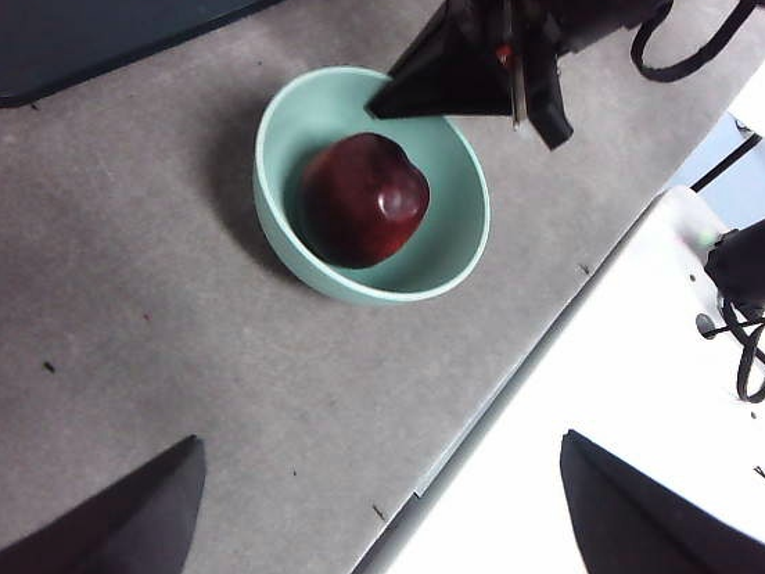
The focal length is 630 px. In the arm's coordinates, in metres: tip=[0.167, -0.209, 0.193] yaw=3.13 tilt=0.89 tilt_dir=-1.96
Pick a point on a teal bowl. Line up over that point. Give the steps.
Teal bowl: pixel (316, 110)
Spot straight below the gripper: (219, 532)
Gap right in the picture ≈ 0.019 m
Gap up in the picture ≈ 0.197 m
Picture right, in the arm's axes = (cos(yaw), sin(yaw)) = (cos(3.13), sin(3.13)) = (-1.000, 0.012)
Picture up, in the arm's axes = (-sin(yaw), cos(yaw)) = (-0.012, -1.000)
Move = gap right × picture right + gap up × picture up = 0.019 × (-1.000, 0.012) + 0.197 × (-0.012, -1.000) = (-0.021, -0.197) m
New position = tip + move = (0.167, -0.209) + (-0.021, -0.197) = (0.146, -0.406) m
Distance to move = √((-0.021)² + (-0.197)²) = 0.198 m
Lined up before the move (within 0.02 m)? 0.198 ≥ 0.02, so no
